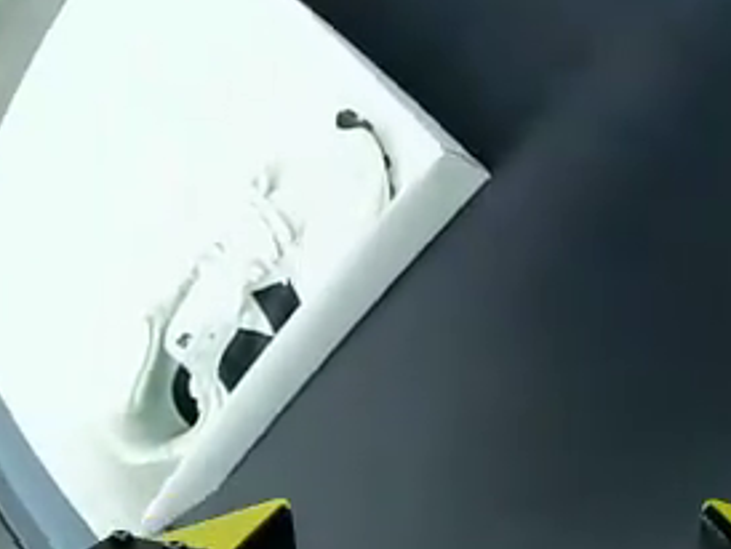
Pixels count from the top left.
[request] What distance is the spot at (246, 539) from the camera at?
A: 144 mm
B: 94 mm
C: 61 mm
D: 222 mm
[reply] B: 94 mm
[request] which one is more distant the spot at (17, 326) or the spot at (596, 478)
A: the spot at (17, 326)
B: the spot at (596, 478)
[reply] A: the spot at (17, 326)
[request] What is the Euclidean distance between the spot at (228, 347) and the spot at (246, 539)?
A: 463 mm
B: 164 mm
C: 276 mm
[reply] C: 276 mm
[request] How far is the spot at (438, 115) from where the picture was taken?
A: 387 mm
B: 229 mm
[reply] A: 387 mm
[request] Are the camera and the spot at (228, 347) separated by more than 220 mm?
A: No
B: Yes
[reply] B: Yes
